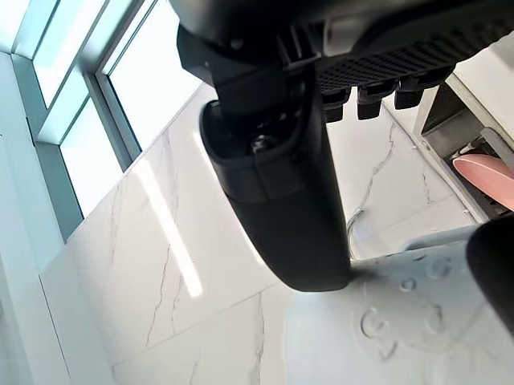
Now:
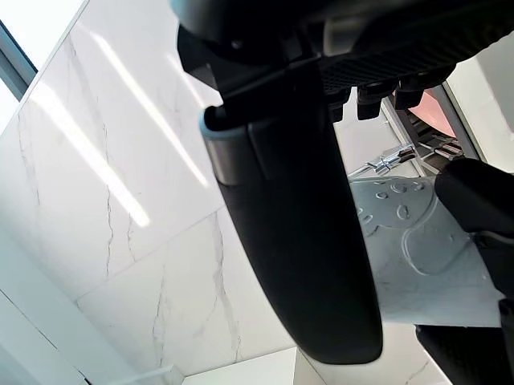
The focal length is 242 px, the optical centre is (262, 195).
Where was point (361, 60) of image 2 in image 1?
on the gripper
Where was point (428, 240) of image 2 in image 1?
moved
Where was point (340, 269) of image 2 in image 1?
on the gripper
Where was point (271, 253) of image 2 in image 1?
on the gripper
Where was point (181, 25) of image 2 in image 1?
on the gripper
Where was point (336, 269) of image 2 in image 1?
on the gripper
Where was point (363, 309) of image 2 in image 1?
on the gripper
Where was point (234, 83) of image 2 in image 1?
on the gripper
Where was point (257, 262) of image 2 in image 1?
on the gripper
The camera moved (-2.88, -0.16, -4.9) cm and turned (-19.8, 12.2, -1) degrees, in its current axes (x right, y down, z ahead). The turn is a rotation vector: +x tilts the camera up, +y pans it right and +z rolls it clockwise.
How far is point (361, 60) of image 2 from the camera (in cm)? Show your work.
Match in image 1: it moves with the camera, so can't triangulate
Depth ≈ 5.7 cm
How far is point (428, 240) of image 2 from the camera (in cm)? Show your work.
Match in image 1: it moved, so can't triangulate
Depth ≈ 8.4 cm
